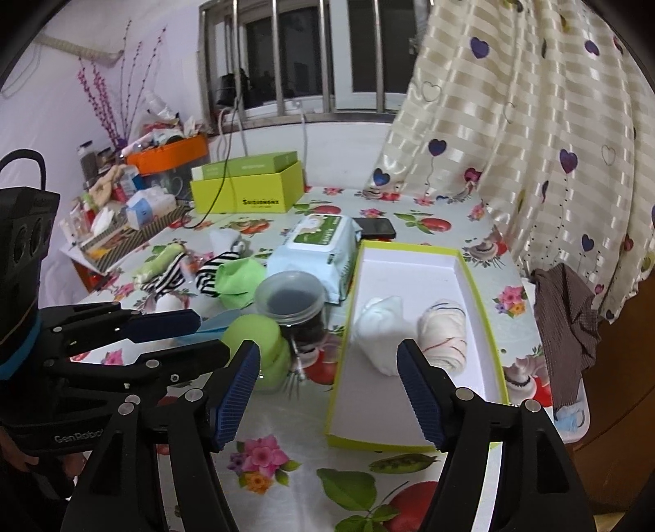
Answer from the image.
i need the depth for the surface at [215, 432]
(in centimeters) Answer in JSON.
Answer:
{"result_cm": 6.2}
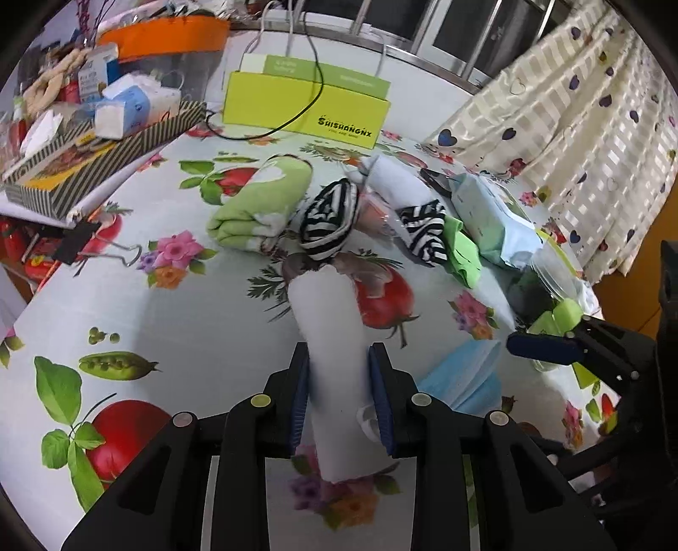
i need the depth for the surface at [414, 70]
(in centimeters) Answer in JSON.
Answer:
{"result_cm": 42.6}
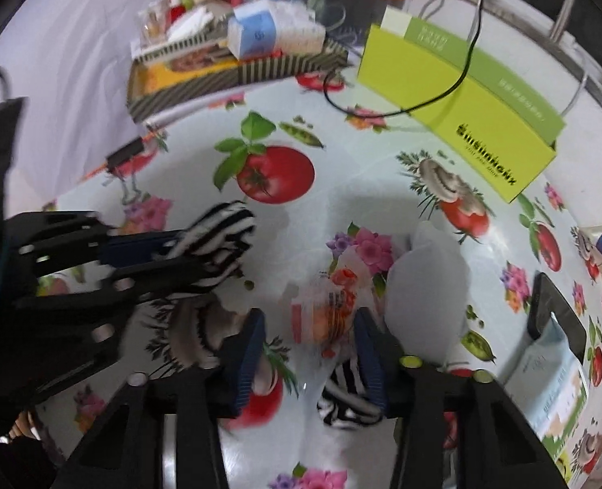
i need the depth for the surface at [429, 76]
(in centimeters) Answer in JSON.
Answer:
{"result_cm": 21.2}
